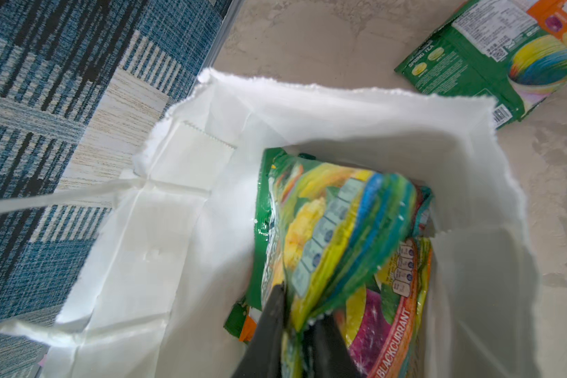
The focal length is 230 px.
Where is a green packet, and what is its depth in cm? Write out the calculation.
Pixel: (491, 54)
Edge pixels: (449, 18), (534, 106)
Apparent size = sqrt((534 - 449)^2 + (106 - 18)^2) = 122 px
Physical size: about 13.8 cm
Depth = focal length * physical size / apparent size = 230 * 13.8 / 122 = 26.0 cm
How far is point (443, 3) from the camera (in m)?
0.333
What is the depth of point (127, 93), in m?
0.436
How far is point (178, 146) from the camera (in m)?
0.127
